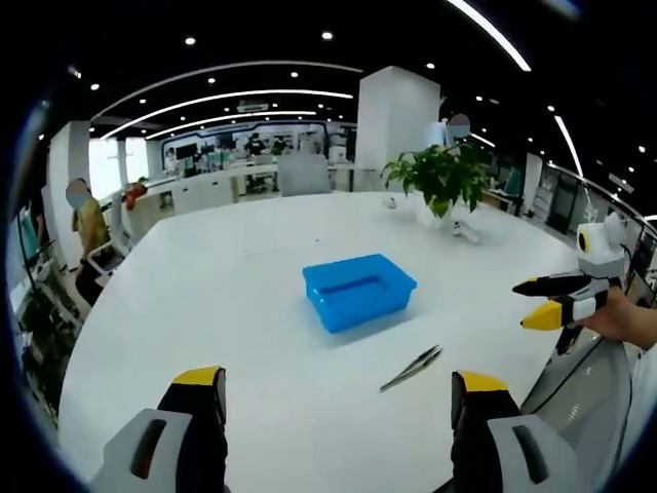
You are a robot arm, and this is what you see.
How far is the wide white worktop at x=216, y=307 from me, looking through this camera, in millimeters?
346 mm.
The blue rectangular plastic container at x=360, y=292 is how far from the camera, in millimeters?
405 mm.
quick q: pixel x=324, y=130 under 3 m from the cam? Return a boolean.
False
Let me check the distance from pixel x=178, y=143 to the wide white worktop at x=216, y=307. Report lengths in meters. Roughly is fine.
6.02 m.
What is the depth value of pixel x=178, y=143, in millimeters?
3638 mm.
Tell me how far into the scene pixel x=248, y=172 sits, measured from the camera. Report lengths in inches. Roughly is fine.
96 in.
